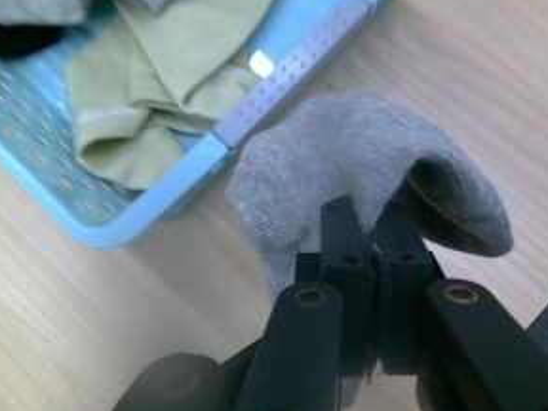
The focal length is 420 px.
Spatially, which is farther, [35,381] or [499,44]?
[35,381]

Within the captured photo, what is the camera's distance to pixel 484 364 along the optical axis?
5.1 centimetres

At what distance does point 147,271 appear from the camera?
0.823 feet

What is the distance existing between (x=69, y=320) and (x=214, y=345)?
8.6 cm

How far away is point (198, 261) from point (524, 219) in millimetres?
191

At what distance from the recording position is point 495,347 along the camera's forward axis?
5.4 cm

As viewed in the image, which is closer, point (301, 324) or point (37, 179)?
point (301, 324)

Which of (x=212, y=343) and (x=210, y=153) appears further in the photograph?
(x=212, y=343)

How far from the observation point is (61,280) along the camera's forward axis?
25.7 cm

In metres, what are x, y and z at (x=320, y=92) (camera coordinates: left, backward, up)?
(-0.028, -0.243, 0.067)

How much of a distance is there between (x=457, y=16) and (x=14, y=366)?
0.33m

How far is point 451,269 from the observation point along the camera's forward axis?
22.9 centimetres

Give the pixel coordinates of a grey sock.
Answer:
[349, 164]

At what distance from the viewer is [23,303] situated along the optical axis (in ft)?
0.85

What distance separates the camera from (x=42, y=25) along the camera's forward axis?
25.3 centimetres

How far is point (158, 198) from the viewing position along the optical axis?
0.540 ft

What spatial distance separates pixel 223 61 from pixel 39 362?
0.668 feet

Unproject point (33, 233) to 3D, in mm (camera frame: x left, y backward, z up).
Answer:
(140, -261, -16)
